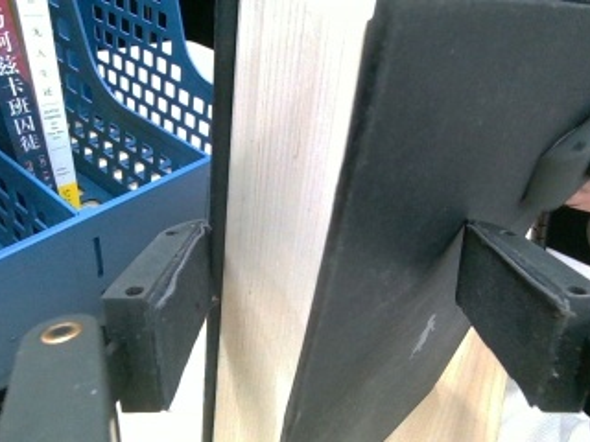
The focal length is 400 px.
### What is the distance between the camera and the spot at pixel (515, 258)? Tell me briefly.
It's about 7.6 cm away.

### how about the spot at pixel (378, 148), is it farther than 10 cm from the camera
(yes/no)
no

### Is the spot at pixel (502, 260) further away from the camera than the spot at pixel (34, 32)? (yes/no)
no

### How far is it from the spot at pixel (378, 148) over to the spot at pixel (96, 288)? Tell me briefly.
Looks like 17.6 cm.

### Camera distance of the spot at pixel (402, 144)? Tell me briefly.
6.6 cm.

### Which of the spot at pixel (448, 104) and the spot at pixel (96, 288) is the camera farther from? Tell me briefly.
The more distant is the spot at pixel (96, 288).

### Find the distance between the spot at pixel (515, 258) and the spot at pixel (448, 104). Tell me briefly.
Somewhere around 3.2 cm.

